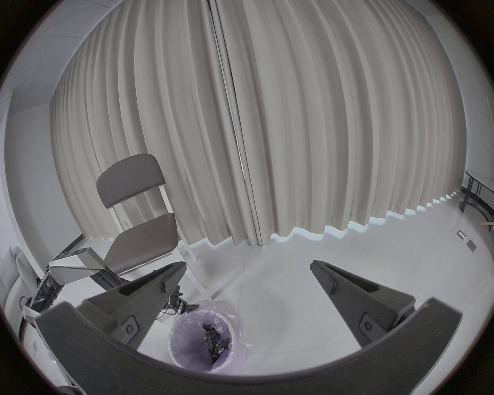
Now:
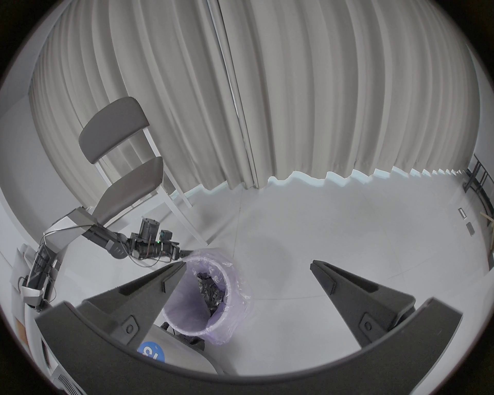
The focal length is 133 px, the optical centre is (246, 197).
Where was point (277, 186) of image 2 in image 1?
[279, 243]
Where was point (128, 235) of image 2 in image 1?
[130, 278]
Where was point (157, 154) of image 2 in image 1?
[170, 210]
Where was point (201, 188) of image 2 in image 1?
[206, 242]
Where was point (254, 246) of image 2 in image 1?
[257, 302]
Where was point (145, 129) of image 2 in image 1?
[161, 187]
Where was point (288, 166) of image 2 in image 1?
[289, 223]
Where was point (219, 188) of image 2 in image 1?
[223, 244]
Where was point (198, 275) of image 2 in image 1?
[203, 327]
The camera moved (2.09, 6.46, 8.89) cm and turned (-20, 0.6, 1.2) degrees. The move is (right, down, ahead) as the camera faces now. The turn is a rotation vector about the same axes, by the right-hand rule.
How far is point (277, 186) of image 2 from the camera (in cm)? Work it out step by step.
In image 1: (279, 243)
Lens distortion: small
Without the rotation = (279, 243) rotated by (20, -0.6, -1.2) degrees = (276, 194)
Parallax in y = 194 - 186 = 8 px, too small to triangulate
Depth by eye: about 89.4 cm
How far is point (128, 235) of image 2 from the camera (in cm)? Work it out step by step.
In image 1: (130, 278)
Lens distortion: too large to triangulate
Depth by eye: about 84.1 cm
